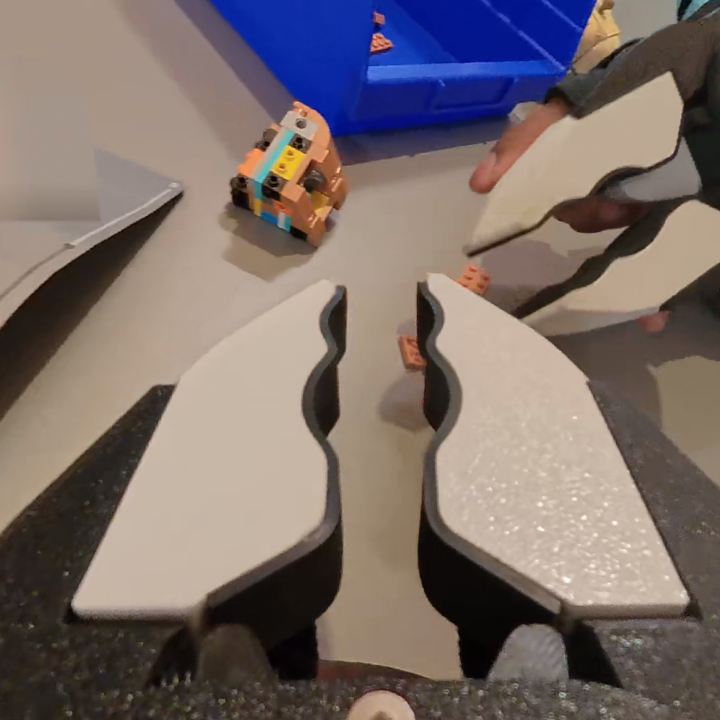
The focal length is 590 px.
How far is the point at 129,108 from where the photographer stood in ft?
1.009

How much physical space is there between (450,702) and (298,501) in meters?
0.031

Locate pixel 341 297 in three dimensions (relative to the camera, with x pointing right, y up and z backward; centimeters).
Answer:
(-0.3, 1.3, -11.9)

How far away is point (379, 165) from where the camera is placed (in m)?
0.356

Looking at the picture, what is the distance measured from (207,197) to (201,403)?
22.2 cm

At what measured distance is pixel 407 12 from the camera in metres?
0.500

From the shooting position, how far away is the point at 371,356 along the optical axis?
0.876ft

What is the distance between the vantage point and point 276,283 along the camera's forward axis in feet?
0.894

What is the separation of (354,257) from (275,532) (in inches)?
9.47

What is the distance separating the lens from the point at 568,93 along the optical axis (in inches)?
8.22

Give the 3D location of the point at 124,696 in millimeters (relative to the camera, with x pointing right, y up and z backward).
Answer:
(-22, -31, -59)

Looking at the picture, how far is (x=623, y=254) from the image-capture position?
0.202 meters

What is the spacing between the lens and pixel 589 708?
52 mm

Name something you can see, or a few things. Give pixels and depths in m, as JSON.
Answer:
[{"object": "partly built lego model", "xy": [287, 184], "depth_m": 0.265}]
